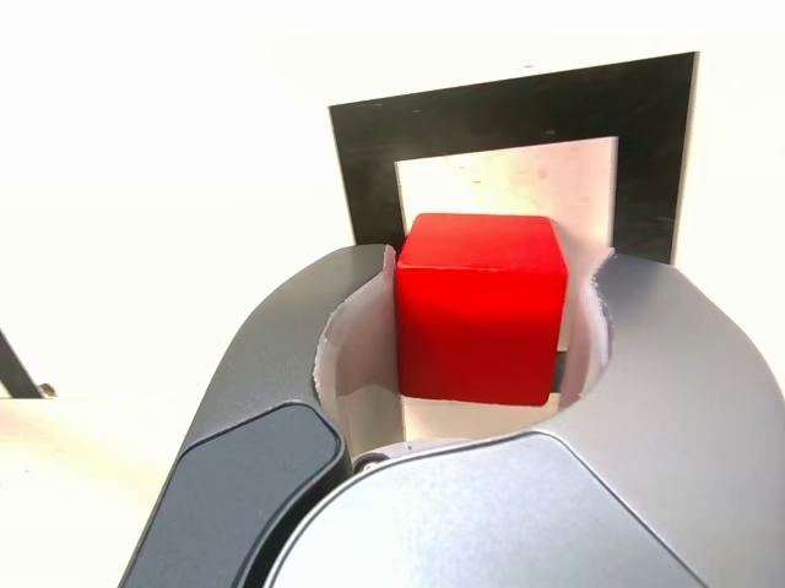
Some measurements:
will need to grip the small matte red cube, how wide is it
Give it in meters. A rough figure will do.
0.04
